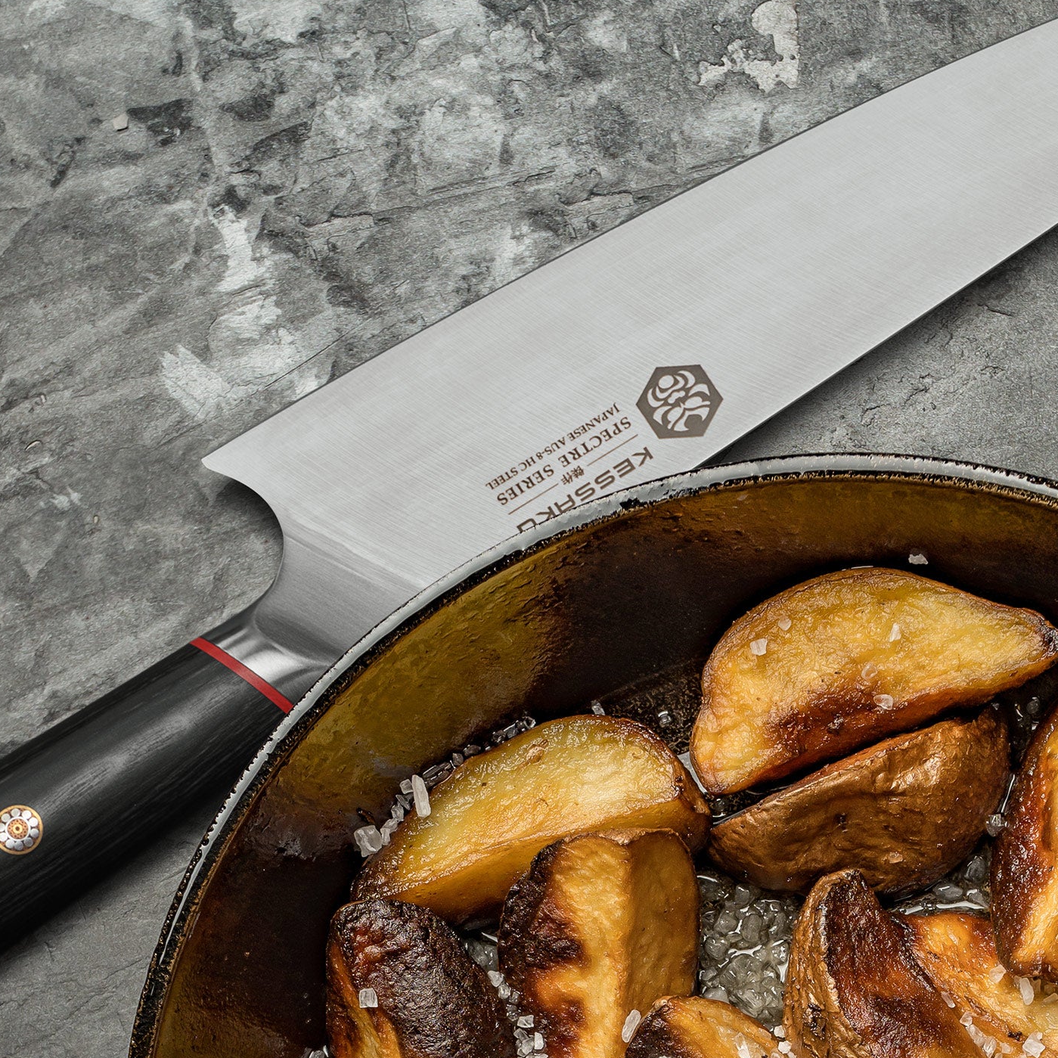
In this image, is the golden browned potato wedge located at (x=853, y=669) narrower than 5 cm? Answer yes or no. Yes.
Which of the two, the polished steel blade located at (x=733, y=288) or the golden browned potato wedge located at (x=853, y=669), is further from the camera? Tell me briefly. The polished steel blade is further.
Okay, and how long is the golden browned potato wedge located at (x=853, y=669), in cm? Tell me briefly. Estimated 5.6 cm.
